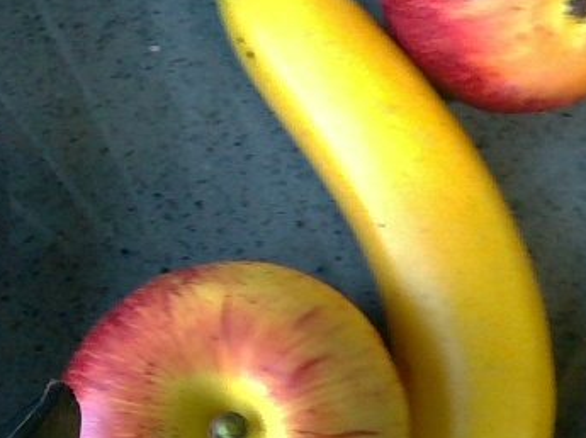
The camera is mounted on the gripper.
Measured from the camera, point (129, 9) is 22.2cm away.
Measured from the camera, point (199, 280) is 13.1cm away.
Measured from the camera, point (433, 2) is 16.4cm away.
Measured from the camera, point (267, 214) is 20.3cm away.
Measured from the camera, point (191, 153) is 20.8cm away.
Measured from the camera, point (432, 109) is 17.4cm away.
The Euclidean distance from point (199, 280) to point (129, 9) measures 12.5cm.
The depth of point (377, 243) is 16.9cm.
